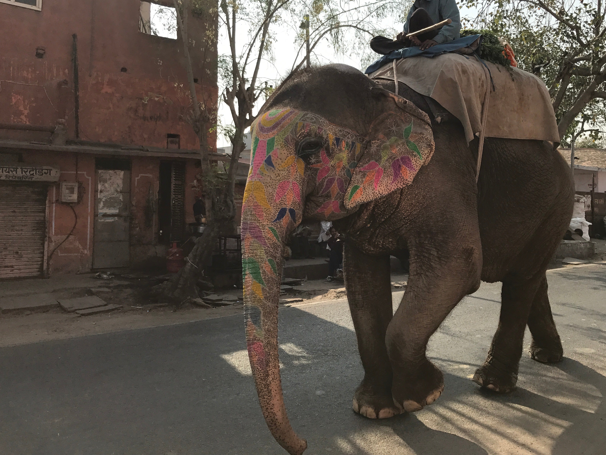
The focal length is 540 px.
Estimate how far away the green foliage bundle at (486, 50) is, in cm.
383.4
